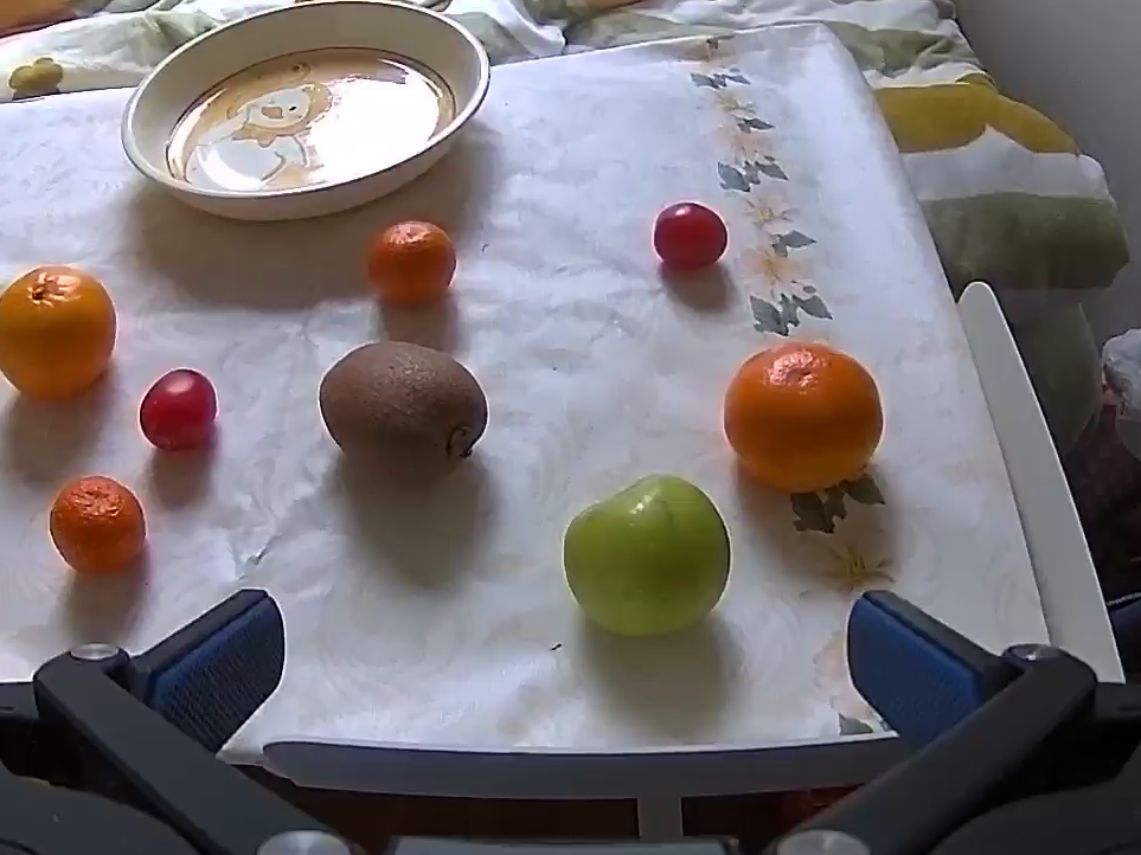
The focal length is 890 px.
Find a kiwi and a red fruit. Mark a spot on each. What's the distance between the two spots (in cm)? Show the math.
Kiwi: pixel (399, 406), depth ≈ 29.1 cm
Red fruit: pixel (688, 236), depth ≈ 37.7 cm
Gap across the image ≈ 13.1 cm
Depth gap = 37.7 - 29.1 = 8.6 cm
Total distance = √(gap across the image² + depth gap²) = √(13.1² + 8.6²) = 15.7 cm
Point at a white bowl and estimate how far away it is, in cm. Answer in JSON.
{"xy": [418, 64], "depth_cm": 47.9}
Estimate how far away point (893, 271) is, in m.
0.384
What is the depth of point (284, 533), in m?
0.300
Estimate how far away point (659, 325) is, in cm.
36.8
